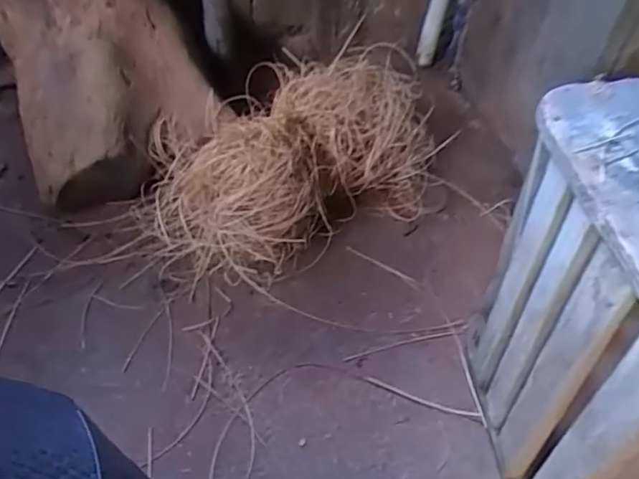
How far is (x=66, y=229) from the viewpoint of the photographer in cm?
109.1

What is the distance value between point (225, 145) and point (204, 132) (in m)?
0.125

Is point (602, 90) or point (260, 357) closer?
point (602, 90)

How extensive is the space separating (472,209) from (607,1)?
0.459 meters

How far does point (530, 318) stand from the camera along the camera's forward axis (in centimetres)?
68.3

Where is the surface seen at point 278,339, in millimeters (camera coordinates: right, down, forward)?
(-67, 165, 939)

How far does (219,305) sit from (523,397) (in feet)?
1.629

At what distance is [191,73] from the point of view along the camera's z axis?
1.095 meters

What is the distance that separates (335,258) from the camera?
1079 mm

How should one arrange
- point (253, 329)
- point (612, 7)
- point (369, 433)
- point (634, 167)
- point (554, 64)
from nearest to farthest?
point (634, 167), point (369, 433), point (253, 329), point (612, 7), point (554, 64)

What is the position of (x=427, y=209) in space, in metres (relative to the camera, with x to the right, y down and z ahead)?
(0.222, -0.062, 1.165)

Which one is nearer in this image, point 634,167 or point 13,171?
point 634,167

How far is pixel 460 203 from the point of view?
1.184 m

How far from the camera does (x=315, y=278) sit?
1.043 m

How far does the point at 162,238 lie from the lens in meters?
1.034

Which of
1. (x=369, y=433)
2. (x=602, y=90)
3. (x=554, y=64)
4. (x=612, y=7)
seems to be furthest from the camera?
(x=554, y=64)

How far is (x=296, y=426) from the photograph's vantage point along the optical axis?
2.752ft

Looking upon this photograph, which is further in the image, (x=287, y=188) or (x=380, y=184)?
(x=380, y=184)

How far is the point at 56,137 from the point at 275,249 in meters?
0.452

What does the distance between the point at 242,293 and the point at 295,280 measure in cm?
9.9

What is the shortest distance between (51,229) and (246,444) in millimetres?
580

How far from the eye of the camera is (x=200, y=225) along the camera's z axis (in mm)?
1006

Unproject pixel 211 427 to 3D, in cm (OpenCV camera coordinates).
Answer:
(-15.7, 27.4, 83.2)
